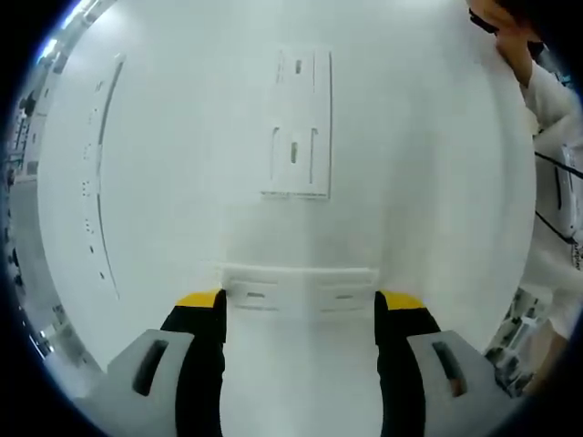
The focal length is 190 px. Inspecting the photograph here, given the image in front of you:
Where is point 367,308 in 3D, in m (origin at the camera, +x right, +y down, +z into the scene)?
(0.053, 0.073, 0.129)

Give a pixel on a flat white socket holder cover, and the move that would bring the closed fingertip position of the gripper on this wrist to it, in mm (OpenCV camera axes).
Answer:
[297,292], offset (1, 6, 4)

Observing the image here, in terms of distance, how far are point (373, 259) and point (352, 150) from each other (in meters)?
0.074

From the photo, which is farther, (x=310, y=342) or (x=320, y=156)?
(x=310, y=342)

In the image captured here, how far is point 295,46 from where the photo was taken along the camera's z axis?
102 mm

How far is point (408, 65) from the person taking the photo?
0.102 meters

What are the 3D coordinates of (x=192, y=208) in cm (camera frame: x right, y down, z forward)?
(-7.5, -0.3, 12.2)

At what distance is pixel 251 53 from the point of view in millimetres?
104

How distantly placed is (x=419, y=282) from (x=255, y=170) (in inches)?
5.86

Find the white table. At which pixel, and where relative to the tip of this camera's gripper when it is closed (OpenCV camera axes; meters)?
(437, 209), offset (0.106, -0.053, -0.007)

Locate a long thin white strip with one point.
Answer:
(98, 173)

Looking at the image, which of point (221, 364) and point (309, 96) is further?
point (309, 96)

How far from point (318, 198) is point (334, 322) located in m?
0.096

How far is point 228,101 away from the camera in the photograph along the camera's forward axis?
111mm

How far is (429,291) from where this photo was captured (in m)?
0.127

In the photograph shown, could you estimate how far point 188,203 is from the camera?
12.1 centimetres

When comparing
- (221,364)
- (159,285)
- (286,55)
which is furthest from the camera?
(159,285)

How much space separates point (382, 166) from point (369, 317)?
0.376ft

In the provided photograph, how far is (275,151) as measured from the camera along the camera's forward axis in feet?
0.376

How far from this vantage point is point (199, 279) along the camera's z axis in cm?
12.9
